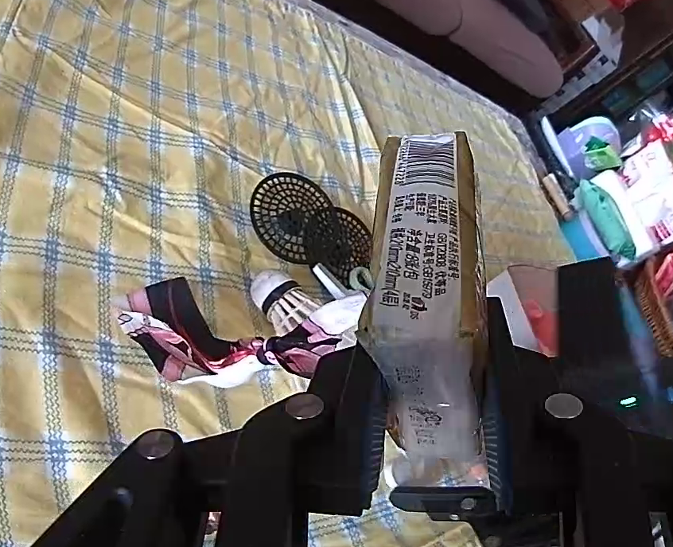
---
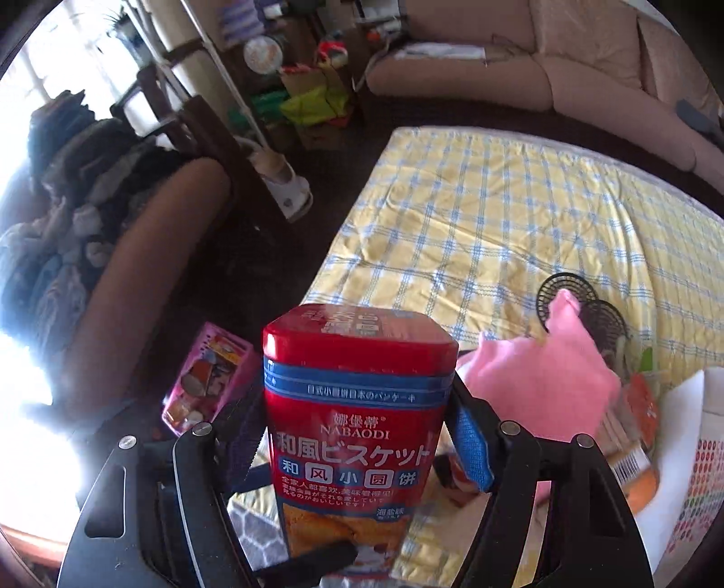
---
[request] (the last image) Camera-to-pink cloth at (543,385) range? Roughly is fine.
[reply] 0.14 m.
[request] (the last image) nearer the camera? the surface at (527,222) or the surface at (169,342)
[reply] The surface at (527,222).
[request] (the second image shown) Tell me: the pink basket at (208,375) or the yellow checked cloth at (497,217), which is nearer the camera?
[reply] The yellow checked cloth.
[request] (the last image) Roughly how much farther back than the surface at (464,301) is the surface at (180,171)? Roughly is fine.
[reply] 0.32 m.
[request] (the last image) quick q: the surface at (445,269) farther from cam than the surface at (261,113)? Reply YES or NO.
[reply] NO.
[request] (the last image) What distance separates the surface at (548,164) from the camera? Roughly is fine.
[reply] 0.29 m.
